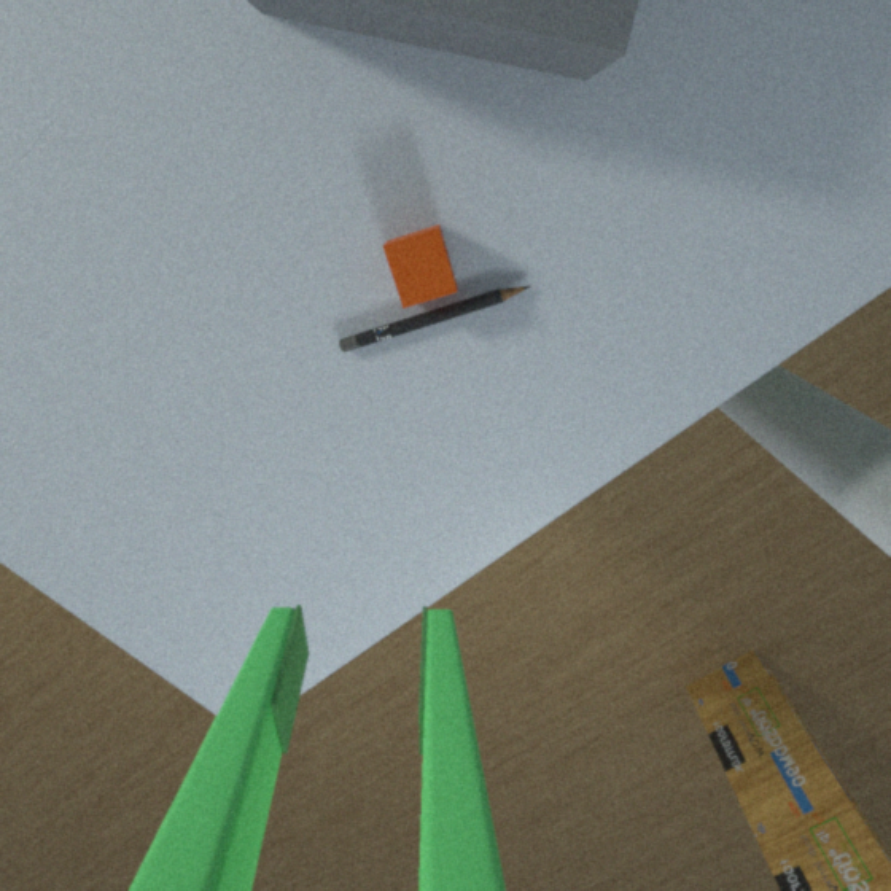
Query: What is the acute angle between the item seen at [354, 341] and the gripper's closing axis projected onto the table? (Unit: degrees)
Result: 19
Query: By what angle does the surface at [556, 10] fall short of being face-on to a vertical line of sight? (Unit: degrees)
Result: 0
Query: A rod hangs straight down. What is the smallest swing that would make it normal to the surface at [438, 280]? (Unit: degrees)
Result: 0
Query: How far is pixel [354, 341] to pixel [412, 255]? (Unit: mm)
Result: 70
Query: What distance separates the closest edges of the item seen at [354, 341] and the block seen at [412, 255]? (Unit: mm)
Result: 10
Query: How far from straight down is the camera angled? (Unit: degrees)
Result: 25
